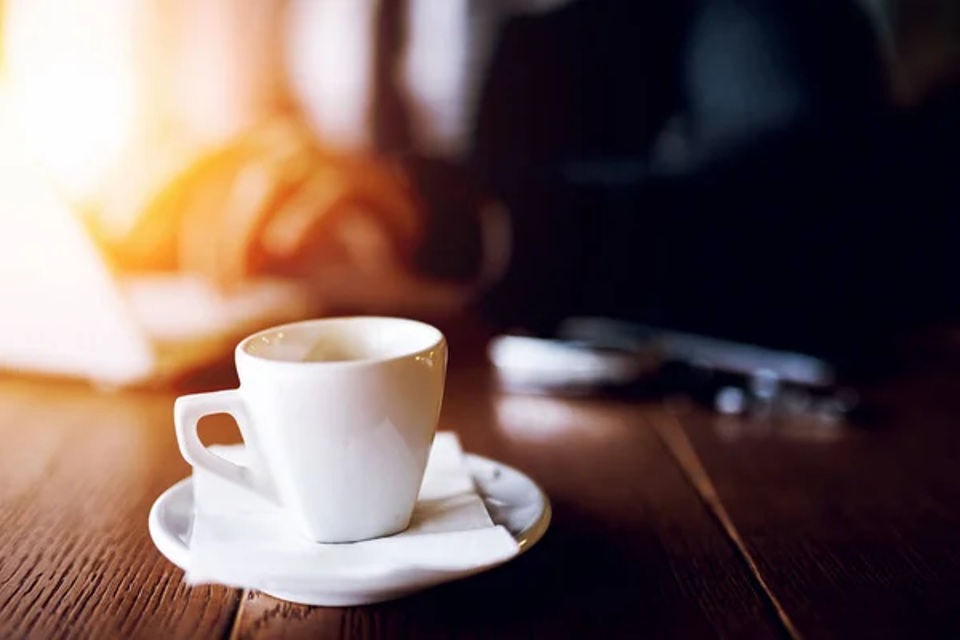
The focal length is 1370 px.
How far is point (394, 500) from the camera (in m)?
0.427
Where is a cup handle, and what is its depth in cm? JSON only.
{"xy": [202, 453], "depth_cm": 42.9}
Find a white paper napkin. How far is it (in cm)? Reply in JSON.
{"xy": [296, 560], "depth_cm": 40.1}
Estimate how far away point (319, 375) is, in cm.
40.5
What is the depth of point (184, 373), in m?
0.679
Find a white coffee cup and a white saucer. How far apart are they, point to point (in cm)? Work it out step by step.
White coffee cup: pixel (332, 423), depth ≈ 41.1 cm
White saucer: pixel (493, 490), depth ≈ 46.4 cm
Difference in the image plane ≈ 5.6 cm
Depth difference = 46.4 - 41.1 = 5.3 cm
Distance = √(difference in the image plane² + depth difference²) = √(5.6² + 5.3²) = 7.7 cm
